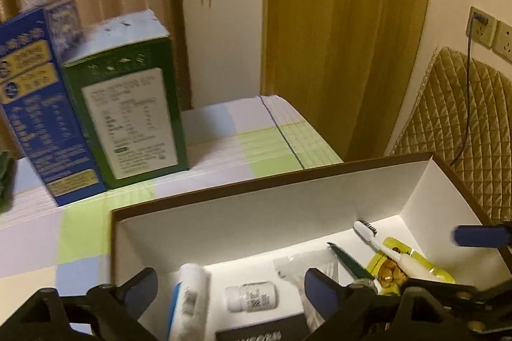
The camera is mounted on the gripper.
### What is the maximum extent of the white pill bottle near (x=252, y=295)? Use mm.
50 mm.

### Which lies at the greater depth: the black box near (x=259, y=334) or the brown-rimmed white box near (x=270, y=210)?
The brown-rimmed white box.

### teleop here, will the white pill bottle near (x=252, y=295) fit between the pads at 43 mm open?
Yes.

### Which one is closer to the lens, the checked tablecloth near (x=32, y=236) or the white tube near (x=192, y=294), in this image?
The white tube.

